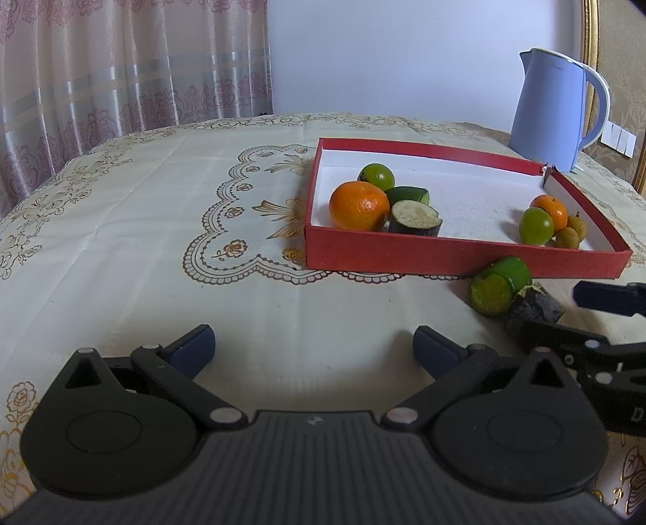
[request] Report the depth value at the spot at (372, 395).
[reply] 125 millimeters
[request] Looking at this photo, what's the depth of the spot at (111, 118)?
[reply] 595 millimeters
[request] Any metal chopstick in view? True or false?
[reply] false
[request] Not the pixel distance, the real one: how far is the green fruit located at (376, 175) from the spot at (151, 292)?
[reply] 194 millimeters
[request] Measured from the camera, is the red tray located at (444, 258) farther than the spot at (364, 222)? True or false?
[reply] false
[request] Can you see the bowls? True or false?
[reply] false
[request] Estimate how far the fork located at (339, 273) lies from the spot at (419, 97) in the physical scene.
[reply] not in view
